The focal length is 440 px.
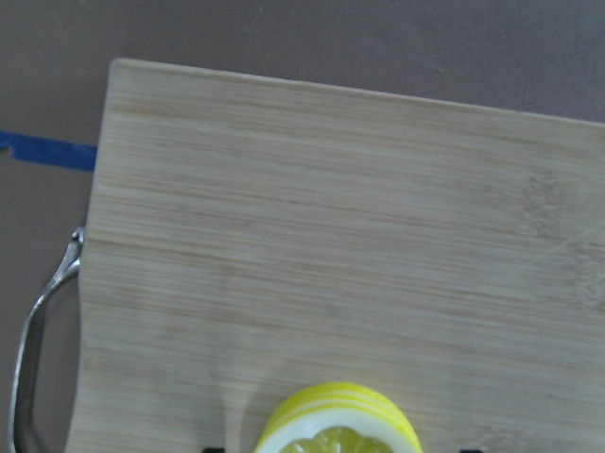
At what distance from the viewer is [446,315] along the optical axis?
159mm

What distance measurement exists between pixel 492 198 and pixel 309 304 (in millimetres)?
77

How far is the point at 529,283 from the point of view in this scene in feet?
0.522

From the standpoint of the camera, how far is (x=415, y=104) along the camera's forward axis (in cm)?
16.0

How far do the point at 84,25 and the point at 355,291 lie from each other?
0.484 feet

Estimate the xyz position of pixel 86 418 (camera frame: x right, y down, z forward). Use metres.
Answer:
(-0.079, 0.071, 0.160)

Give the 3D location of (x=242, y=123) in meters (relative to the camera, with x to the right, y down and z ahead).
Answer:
(-0.022, -0.037, 0.160)

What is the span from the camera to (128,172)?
0.524 feet

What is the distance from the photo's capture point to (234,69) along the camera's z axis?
0.562 feet

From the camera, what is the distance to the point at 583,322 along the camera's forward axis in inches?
6.26

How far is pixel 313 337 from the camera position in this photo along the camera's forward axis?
0.523 ft

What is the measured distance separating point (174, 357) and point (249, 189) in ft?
0.220

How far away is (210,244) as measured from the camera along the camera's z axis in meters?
0.160

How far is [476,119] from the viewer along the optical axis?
160 mm

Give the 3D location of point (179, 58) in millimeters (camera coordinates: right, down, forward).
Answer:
(-49, -65, 171)

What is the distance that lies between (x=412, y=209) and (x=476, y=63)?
6.4 centimetres

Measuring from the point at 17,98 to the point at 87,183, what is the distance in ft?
0.144

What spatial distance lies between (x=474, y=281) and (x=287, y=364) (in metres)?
0.074
